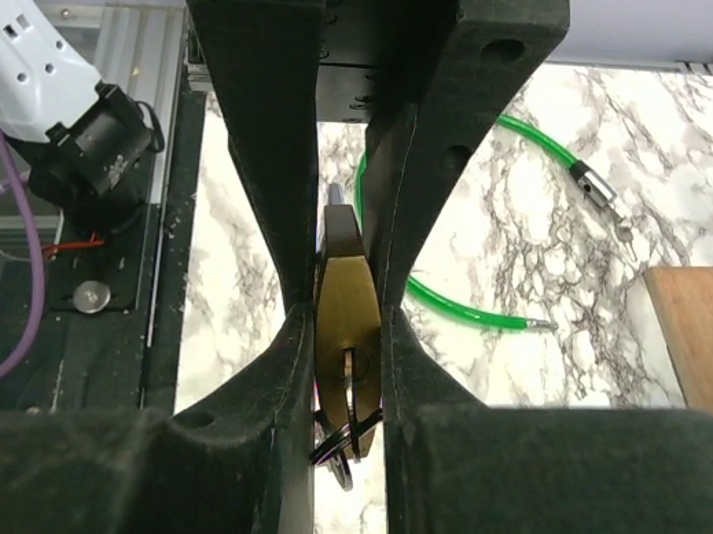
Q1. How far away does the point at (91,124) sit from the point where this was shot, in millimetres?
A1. In this image, the depth of the point at (91,124) is roughly 384 millimetres.

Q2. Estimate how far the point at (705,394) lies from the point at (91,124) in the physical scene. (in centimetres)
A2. The straight-line distance between the point at (91,124) and the point at (705,394) is 56.3 centimetres.

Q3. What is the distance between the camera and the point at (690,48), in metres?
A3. The point at (690,48) lies at roughly 0.743 metres from the camera.

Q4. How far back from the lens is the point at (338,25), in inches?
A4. Along the camera's viewing axis, the point at (338,25) is 4.3 inches out.

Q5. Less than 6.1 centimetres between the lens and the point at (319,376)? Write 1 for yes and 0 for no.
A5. 0

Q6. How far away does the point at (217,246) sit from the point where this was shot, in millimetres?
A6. The point at (217,246) lies at roughly 512 millimetres from the camera.

